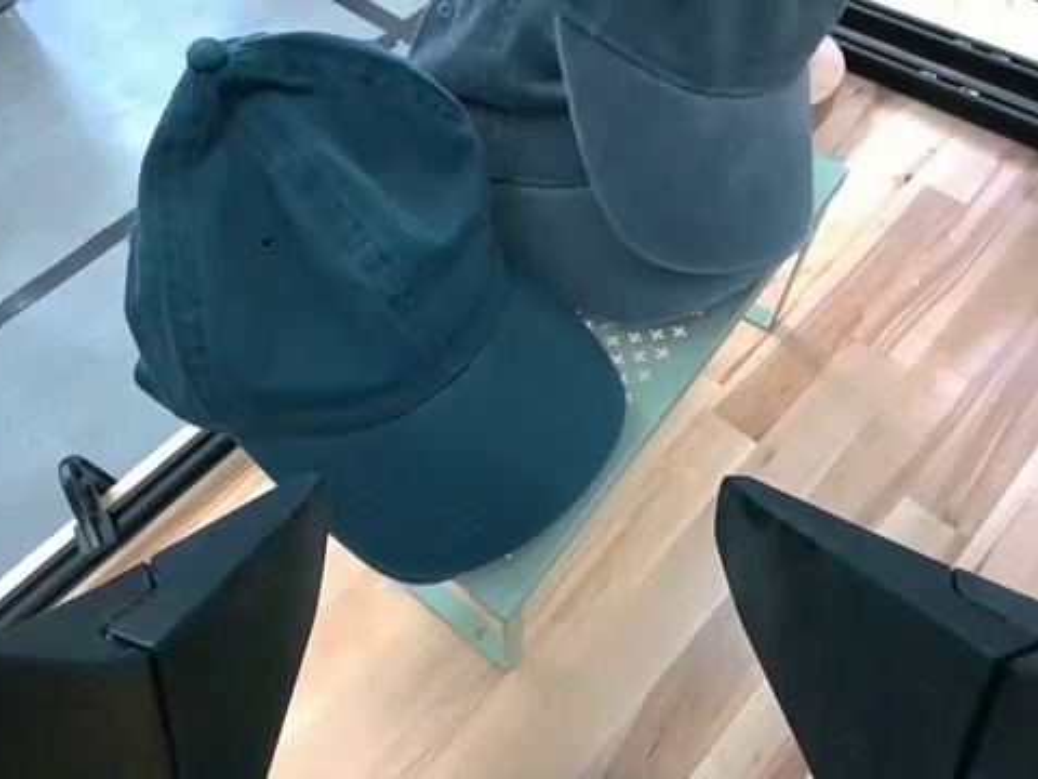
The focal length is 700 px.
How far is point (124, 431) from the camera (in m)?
1.545
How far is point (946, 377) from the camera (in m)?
0.491
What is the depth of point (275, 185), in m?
0.267
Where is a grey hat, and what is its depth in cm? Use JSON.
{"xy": [651, 258], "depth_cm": 33.6}
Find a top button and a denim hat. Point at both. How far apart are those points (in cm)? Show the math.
Top button: pixel (208, 55), depth ≈ 25.6 cm
Denim hat: pixel (349, 338), depth ≈ 26.9 cm
Gap in the image plane ≈ 11.5 cm
Depth gap = 26.9 - 25.6 = 1.3 cm
Total distance = √(gap in the image plane² + depth gap²) = √(11.5² + 1.3²) = 11.6 cm
